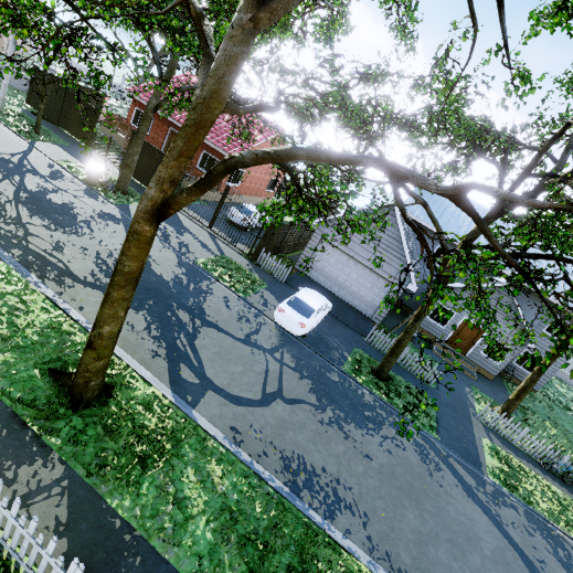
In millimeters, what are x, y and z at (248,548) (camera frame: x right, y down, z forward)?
(-736, 5167, 6982)

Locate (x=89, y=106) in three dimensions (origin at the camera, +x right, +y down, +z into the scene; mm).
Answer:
(-12392, -11356, 22641)

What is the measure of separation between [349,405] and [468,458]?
5606mm

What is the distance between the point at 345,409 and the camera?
12.7 metres

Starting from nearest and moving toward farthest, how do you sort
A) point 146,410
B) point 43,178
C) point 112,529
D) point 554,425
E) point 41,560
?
point 41,560 < point 112,529 < point 146,410 < point 43,178 < point 554,425

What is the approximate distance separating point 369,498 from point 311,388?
403 centimetres

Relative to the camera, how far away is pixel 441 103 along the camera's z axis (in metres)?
15.0

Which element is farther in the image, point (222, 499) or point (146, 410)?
point (146, 410)

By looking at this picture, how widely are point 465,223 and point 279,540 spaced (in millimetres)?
25085

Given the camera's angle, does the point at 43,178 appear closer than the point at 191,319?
No

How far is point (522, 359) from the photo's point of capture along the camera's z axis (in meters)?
24.8

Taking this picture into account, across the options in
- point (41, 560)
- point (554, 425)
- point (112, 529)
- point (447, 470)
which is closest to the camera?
point (41, 560)

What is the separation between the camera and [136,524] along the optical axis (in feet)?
20.9

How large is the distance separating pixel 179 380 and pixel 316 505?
483cm

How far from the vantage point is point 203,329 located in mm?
12610

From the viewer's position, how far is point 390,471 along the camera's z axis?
1099cm

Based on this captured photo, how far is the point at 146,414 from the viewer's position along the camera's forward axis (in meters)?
8.43

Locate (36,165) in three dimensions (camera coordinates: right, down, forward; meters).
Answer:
(-12.12, -5.90, 17.50)

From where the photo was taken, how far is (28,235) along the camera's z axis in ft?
40.3

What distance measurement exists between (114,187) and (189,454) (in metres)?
15.7

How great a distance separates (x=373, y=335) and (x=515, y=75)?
40.7ft

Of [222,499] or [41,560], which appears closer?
[41,560]

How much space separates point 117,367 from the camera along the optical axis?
30.5 feet
